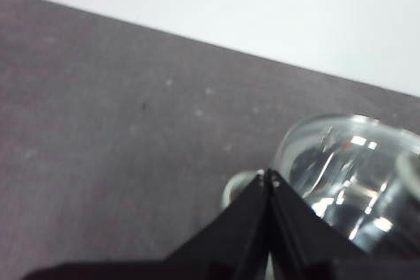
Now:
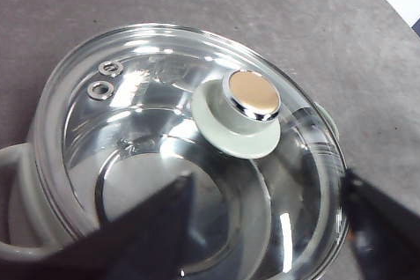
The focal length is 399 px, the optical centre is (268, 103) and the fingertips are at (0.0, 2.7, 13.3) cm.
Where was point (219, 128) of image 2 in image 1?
out of view
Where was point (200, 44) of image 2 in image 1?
[398, 142]
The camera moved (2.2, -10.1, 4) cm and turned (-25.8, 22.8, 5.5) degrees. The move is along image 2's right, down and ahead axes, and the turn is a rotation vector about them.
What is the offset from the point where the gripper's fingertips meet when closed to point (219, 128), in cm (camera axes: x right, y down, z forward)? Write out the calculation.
Match in image 1: out of view, so can't triangulate
Estimated depth ≈ 26.7 cm
Right of the camera = (x − centre x) × depth / focal length = (219 − 268) × 26.7 / 399 = -3.3 cm
Down from the camera = (y − centre y) × depth / focal length = (128 − 103) × 26.7 / 399 = 1.7 cm
From the fingertips = (right, down, depth) − fingertips = (-3.3, 1.7, 26.7) − (0.0, 2.7, 13.3) = (-3.3, -1.0, 13.4) cm
Between the fingers? no
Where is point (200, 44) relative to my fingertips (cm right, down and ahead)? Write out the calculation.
Match in image 1: (398, 142)
Lens distortion: small
Without the rotation = (398, 142) rotated by (25.8, -22.8, -5.5) degrees = (229, -49)
Shift in y = -49 − 44 = -93 px
Pixels from centre = -49 − 103 = -152 px
Depth = (focal length × move down − pixels from centre × move ahead) / shift = (399 × (-10.1) − (-152) × 4) / (-93) = (-4029.9 − (-608)) / (-93) = -3421.9 / (-93) = 36.8 cm
Right of the camera = (x − centre x) × depth / focal length = (200 − 268) × 36.8 / 399 = -6.3 cm
Down from the camera = (y − centre y) × depth / focal length = (44 − 103) × 36.8 / 399 = -5.4 cm
From the fingertips = (right, down, depth) − fingertips = (-6.3, -5.4, 36.8) − (0.0, 2.7, 13.3) = (-6.3, -8.1, 23.5) cm
Between the fingers? no
